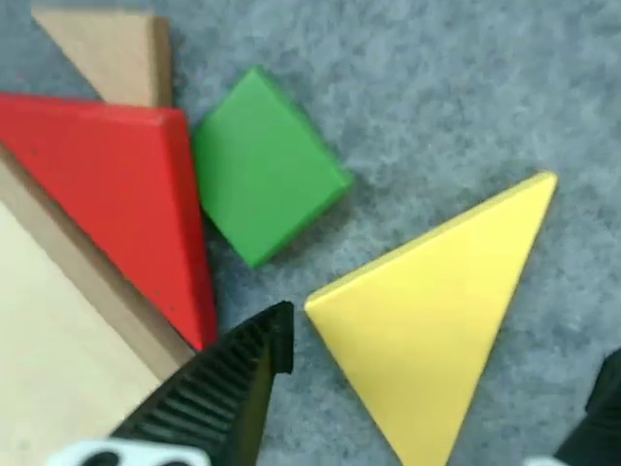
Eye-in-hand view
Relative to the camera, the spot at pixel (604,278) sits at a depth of 4.2 in.
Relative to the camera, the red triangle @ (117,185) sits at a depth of 4.3 in.
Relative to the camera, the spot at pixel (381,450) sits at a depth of 5.2 in.
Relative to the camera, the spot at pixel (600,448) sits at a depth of 3.0 in.
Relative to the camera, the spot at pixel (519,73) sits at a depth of 3.8 in.
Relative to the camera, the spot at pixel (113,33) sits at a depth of 4.2 in.
